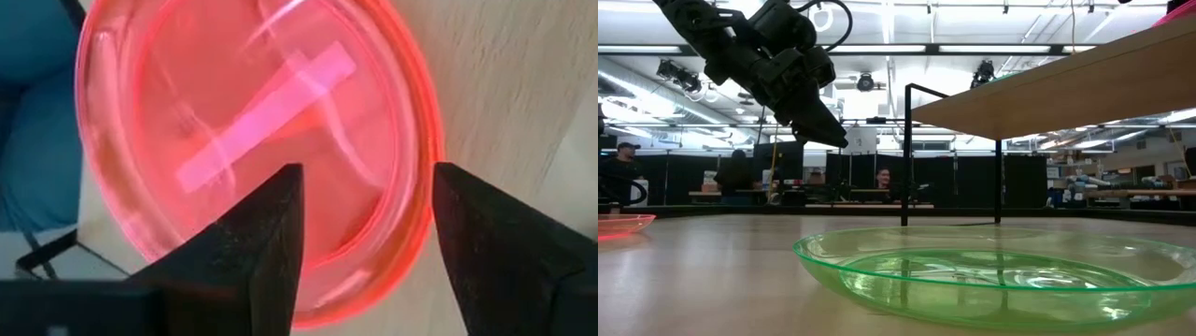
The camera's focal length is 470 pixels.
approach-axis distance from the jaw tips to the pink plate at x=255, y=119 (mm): 75
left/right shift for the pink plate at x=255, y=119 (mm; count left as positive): 40
